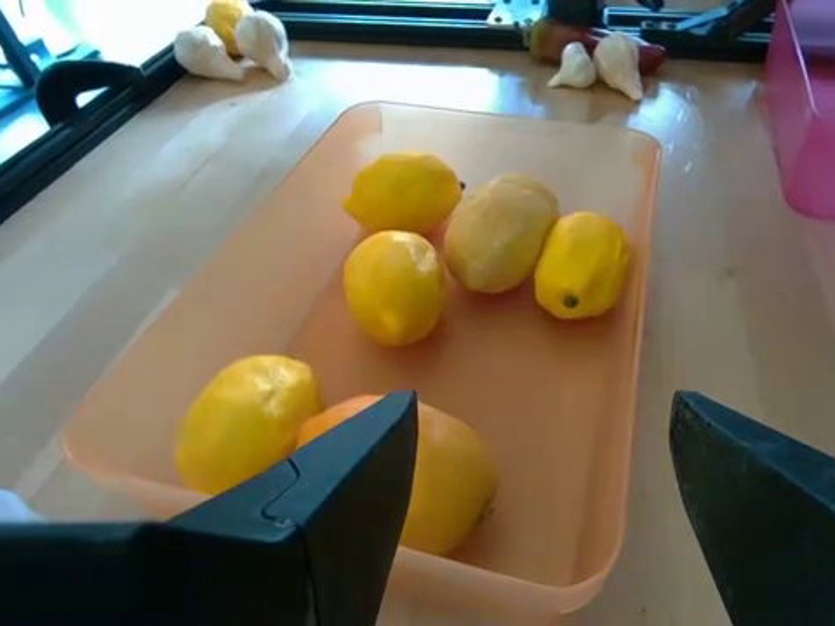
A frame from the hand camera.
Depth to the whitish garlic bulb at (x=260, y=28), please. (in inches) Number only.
20
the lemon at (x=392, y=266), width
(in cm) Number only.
5
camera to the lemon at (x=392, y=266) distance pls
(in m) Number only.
0.27
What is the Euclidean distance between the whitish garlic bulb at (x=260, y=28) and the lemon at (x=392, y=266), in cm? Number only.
38
